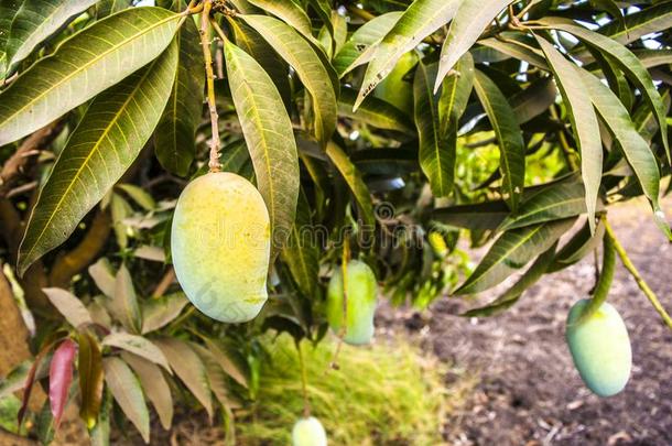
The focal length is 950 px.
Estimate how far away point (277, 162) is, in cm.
74.4
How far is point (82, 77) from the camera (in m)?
0.687
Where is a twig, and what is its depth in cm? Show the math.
Position in the image: (344, 301)
Opposite edges: (337, 369), (346, 231)
Apparent size = sqrt((346 - 337)**2 + (369 - 231)**2) = 138 px
Real size ~ 16.9 cm
Depth = focal length * real size / apparent size = 950 * 16.9 / 138 = 116.3 cm
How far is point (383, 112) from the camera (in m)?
0.979
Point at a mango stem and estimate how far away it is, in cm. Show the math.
Position in the image: (303, 382)
Opposite edges: (299, 340), (307, 416)
Apparent size = sqrt((307 - 299)**2 + (416 - 340)**2) = 76 px
Real size ~ 10.7 cm
Depth = focal length * real size / apparent size = 950 * 10.7 / 76 = 133.8 cm
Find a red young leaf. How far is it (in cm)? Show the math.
Position in the image: (61, 378)
Opposite edges: (54, 426), (66, 339)
Apparent size = sqrt((66 - 54)**2 + (426 - 339)**2) = 88 px
Real size ~ 9.4 cm
Depth = focal length * real size / apparent size = 950 * 9.4 / 88 = 101.5 cm
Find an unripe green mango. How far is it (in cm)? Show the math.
Position in the image: (221, 246)
Opposite edges: (215, 173), (230, 322)
Apparent size = sqrt((230 - 215)**2 + (322 - 173)**2) = 150 px
Real size ~ 11.4 cm
Depth = focal length * real size / apparent size = 950 * 11.4 / 150 = 72.2 cm
